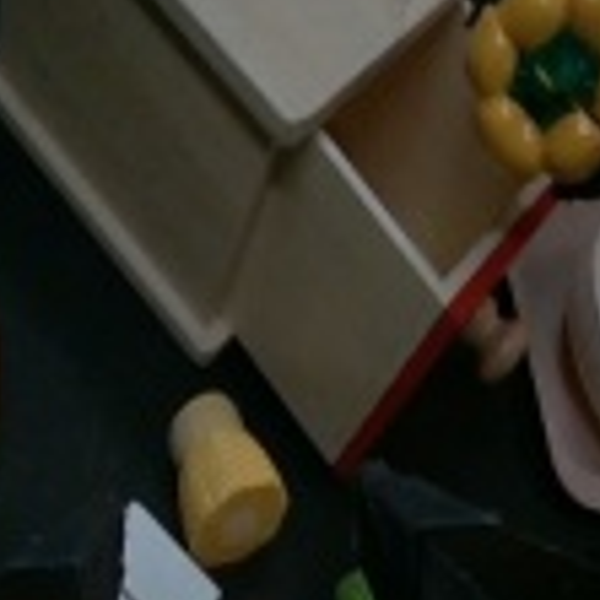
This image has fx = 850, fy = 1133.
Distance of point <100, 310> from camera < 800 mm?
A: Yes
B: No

A: Yes

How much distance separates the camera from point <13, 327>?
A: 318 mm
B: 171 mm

A: 318 mm

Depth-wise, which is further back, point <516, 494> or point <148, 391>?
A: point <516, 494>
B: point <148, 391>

A: point <516, 494>

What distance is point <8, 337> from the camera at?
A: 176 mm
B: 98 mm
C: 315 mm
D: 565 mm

C: 315 mm

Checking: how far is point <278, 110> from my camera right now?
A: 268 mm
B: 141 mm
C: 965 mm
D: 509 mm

A: 268 mm

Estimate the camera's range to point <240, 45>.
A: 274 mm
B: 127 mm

A: 274 mm

